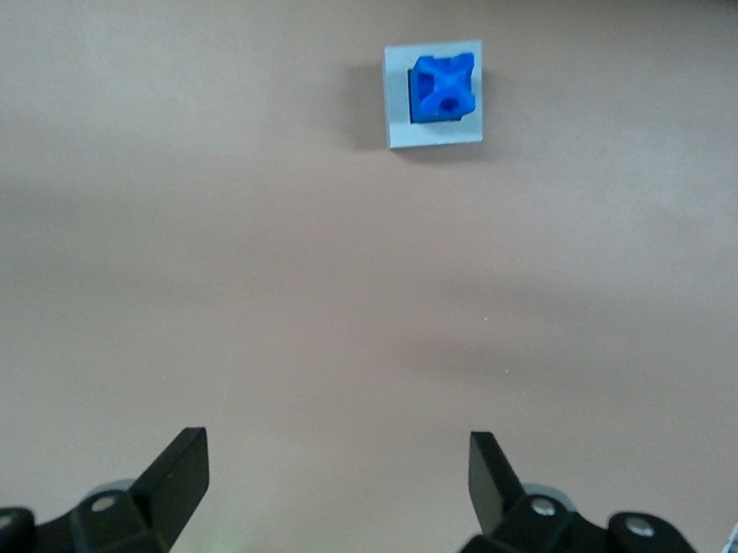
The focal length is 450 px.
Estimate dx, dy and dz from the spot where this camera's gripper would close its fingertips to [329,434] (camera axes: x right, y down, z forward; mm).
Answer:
(-48, 150, 415)

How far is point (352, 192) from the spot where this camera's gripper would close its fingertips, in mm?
393

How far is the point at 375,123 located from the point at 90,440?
21.32 inches

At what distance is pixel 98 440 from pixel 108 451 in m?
0.019

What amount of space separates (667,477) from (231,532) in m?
0.599

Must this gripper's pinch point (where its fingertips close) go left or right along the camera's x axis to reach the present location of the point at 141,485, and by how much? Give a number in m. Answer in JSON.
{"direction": "left", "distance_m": 0.047}

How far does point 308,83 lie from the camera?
0.489 m

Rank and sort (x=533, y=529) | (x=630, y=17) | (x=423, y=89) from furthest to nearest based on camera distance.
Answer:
(x=630, y=17) > (x=423, y=89) > (x=533, y=529)

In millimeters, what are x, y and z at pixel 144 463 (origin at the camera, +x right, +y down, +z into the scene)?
(-303, 247, 582)

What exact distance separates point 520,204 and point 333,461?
402mm

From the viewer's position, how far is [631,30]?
483 mm

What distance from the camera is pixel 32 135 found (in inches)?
19.30

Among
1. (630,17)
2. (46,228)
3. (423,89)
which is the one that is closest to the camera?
(423,89)

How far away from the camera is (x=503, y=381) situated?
56.4cm

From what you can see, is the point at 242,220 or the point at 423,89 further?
the point at 242,220

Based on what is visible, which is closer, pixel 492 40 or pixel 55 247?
pixel 492 40

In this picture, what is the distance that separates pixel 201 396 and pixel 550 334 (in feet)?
1.463

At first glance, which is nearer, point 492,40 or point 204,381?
point 492,40

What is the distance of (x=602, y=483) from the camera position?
23.40 inches

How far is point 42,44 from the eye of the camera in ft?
1.539

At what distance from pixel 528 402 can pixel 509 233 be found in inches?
8.68

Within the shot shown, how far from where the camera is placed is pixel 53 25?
46.5 cm

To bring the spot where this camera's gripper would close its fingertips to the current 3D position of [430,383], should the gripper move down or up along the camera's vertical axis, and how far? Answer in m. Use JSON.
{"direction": "down", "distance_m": 0.081}

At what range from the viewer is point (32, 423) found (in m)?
0.566

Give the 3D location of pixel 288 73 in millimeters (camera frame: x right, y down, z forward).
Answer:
(-94, -224, 485)

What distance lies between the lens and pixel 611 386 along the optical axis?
569 millimetres

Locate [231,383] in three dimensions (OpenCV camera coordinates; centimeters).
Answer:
(-17.9, 13.3, 55.5)
